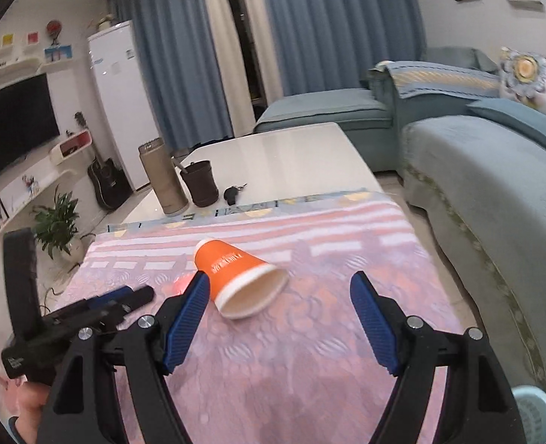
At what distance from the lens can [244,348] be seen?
0.225 m

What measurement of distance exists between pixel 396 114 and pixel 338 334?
3.446ft

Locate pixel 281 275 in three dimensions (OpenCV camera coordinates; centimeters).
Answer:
(1.0, 6.6, 28.2)

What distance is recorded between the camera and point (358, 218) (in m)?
0.356

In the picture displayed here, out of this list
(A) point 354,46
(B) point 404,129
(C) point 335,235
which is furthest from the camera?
(A) point 354,46

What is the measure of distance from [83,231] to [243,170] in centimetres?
178.4

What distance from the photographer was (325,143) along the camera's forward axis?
726mm

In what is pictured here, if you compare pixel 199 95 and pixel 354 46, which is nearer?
pixel 354 46

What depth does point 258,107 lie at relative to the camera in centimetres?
216.4

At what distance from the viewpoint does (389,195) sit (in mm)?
1074

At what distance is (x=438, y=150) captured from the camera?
1.984 feet

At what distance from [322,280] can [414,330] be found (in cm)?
21.0

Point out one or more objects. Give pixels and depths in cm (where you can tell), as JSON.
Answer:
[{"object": "patterned pink cloth", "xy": [283, 349], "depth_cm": 21.5}, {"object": "dark television", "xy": [17, 123]}, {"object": "black guitar", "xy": [109, 180], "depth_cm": 178.0}, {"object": "blue-grey sofa", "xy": [489, 206]}, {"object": "white fridge", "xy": [122, 97], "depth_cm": 153.8}, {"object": "potted plant", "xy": [56, 221]}]

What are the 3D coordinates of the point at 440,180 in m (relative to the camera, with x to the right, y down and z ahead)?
(0.576, -0.143, 0.637)

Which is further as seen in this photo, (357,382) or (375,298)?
(357,382)

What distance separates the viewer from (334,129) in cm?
86.8

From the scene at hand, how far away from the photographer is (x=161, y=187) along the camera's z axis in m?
0.497

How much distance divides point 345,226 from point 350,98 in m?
1.218
